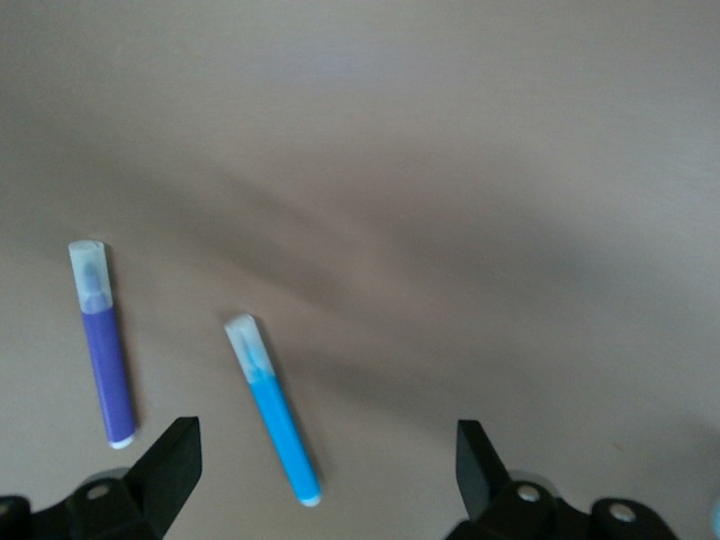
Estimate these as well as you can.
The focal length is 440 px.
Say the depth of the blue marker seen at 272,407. 9.6 inches.
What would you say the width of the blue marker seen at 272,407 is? 0.6 inches.
